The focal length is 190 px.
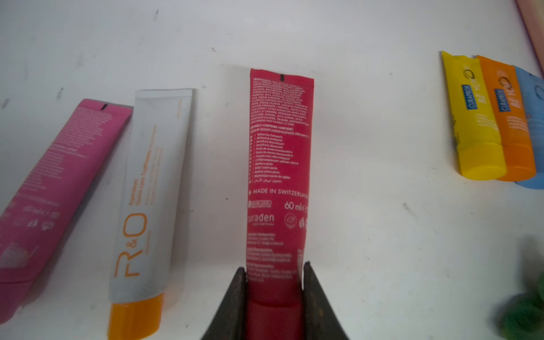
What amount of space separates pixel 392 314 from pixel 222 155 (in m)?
0.19

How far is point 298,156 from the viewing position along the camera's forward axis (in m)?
0.10

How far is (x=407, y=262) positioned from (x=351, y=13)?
0.871 feet

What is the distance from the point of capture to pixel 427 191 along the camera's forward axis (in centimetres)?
18.6

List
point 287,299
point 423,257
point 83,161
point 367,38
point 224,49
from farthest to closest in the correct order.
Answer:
point 367,38
point 224,49
point 423,257
point 83,161
point 287,299

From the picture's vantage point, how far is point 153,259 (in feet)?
0.41

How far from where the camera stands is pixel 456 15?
0.26 meters

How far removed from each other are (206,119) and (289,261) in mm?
139

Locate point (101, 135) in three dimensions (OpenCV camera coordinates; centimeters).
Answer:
(-13.8, -2.4, 15.4)

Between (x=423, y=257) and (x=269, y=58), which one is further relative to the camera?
(x=269, y=58)

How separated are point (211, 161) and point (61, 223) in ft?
0.36

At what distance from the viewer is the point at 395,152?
0.633ft

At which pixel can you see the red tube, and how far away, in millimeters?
(279, 165), 95 millimeters

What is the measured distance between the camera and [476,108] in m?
0.19

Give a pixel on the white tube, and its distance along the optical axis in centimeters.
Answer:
(153, 188), 13.8 centimeters

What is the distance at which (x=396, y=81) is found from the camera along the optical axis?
0.704ft

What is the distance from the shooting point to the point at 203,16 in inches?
8.23

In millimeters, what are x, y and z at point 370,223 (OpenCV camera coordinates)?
(90, 48, 172)

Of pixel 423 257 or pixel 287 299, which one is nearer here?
pixel 287 299

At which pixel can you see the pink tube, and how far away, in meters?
[56,188], 0.134 meters
